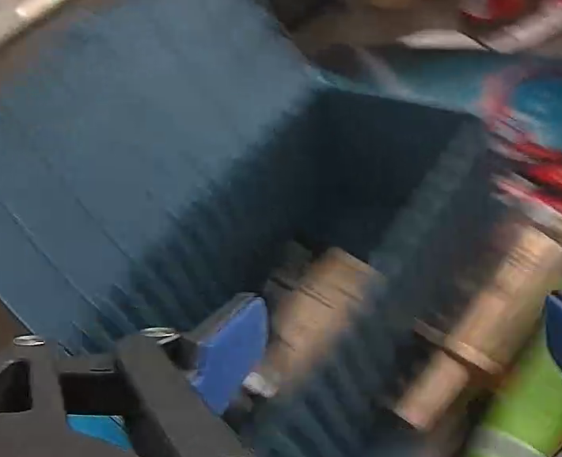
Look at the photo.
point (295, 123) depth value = 12.9 inches
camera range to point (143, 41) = 11.1 inches
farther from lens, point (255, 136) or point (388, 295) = point (255, 136)
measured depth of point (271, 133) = 12.5 inches
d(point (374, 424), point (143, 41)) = 8.4 inches
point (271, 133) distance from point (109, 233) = 4.1 inches
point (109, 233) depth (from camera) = 10.6 inches
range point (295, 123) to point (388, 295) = 5.1 inches
